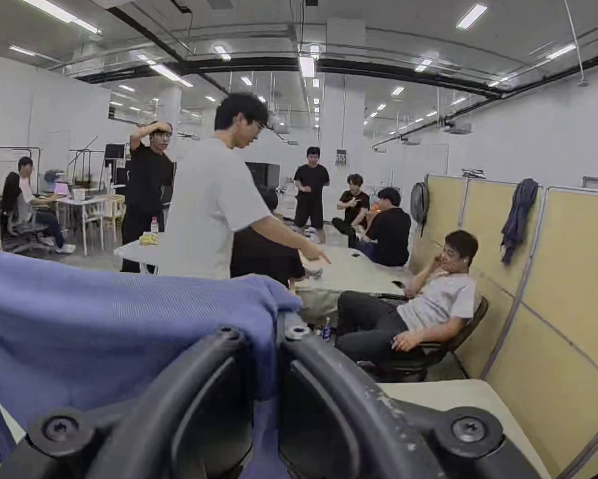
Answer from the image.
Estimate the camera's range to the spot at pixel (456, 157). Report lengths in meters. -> The camera is 8.690 m from the spot at pixel (456, 157).
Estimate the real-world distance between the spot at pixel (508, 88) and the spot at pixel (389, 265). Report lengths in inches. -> About 244.6 in.
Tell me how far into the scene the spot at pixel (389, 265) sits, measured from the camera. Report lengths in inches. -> Looks like 106.1 in.
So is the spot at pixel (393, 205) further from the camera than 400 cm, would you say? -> Nope
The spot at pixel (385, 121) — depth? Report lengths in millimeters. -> Approximately 7099 mm.
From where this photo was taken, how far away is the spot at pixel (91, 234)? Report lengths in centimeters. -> Around 386.5 cm.
